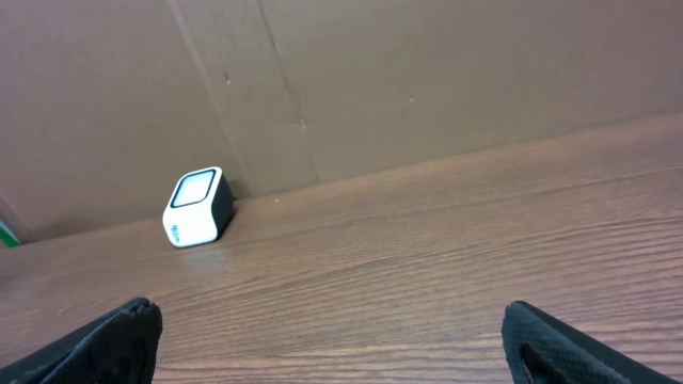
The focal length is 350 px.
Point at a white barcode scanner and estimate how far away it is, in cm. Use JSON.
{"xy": [197, 213], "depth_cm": 54.7}
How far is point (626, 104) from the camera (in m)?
0.53
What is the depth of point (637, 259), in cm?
30.5
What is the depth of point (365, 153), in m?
0.62
